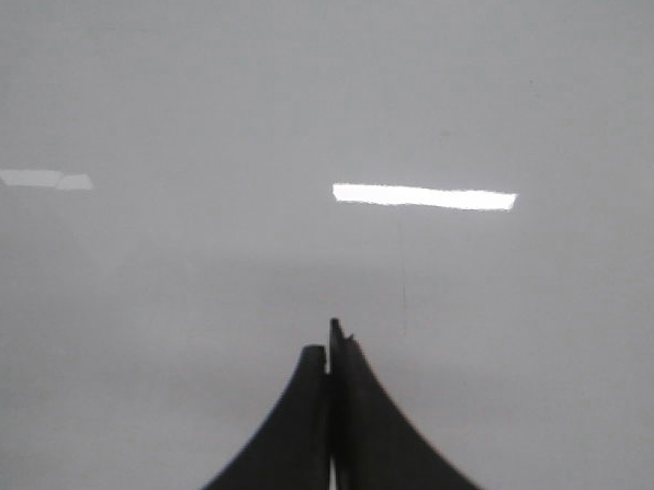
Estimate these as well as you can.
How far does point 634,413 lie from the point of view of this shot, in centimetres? 29.6 cm.
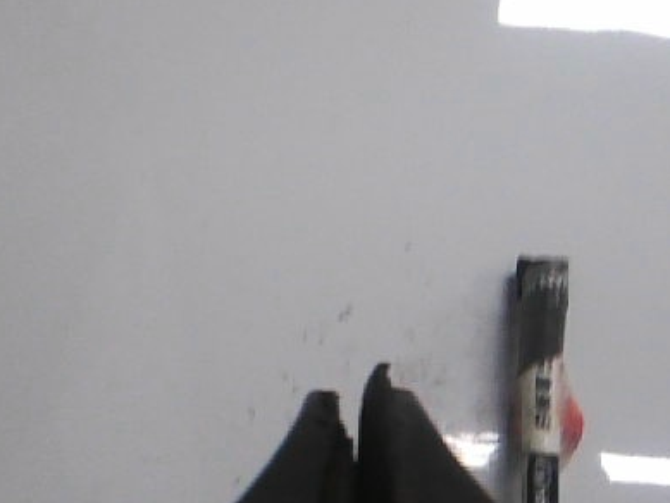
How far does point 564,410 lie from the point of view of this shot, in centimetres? 34.6 cm.
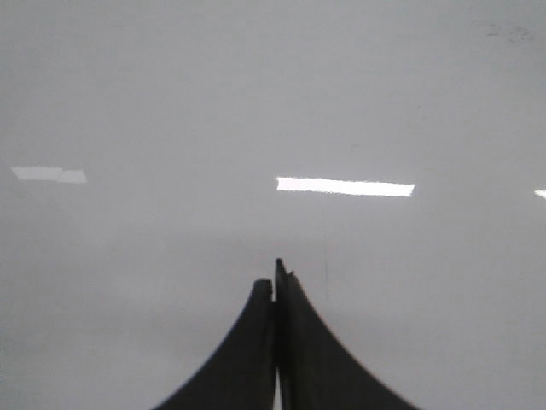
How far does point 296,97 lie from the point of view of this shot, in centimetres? 31.6 cm.
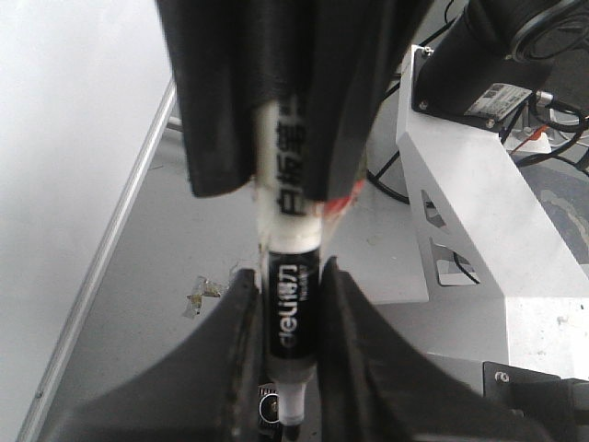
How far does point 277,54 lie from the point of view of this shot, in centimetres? 8.7 cm.
